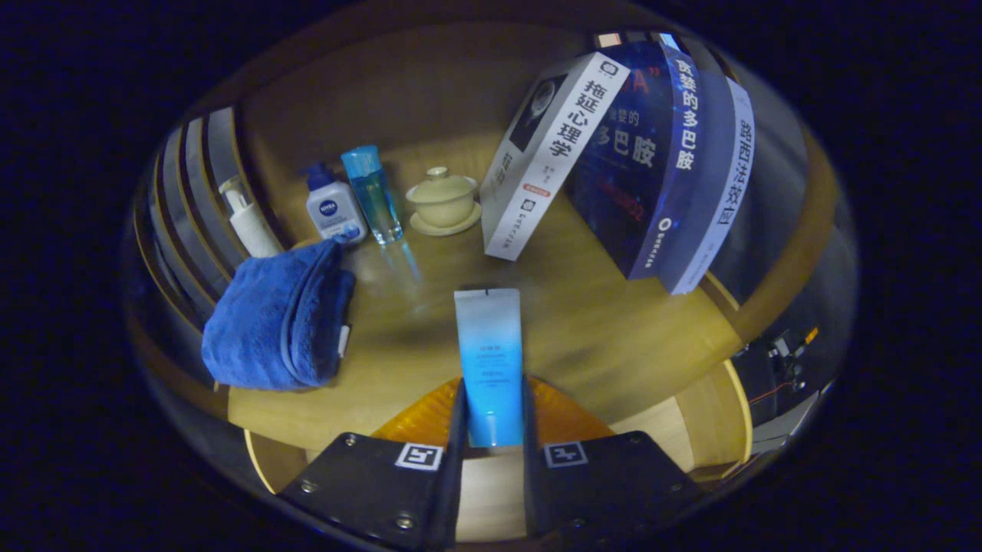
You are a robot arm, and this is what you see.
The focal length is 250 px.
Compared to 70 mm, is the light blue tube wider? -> Nope
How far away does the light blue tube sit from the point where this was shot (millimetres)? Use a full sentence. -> By my estimate, the light blue tube is 140 mm from the camera.
